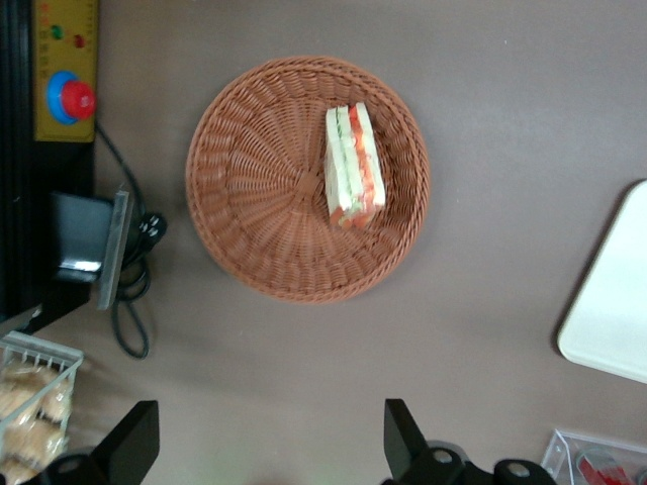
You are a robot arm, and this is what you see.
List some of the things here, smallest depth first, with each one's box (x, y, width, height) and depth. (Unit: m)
1. packaged bread roll: [325, 103, 61, 125]; 0.400 m
2. black machine: [0, 0, 160, 485]; 0.482 m
3. brown wicker basket: [186, 57, 244, 246]; 0.509 m
4. white tray: [558, 181, 89, 202]; 0.539 m
5. white wire basket: [0, 331, 84, 126]; 0.583 m
6. packaged bread roll: [4, 419, 61, 50]; 0.586 m
7. clear plastic container: [541, 429, 106, 56]; 0.590 m

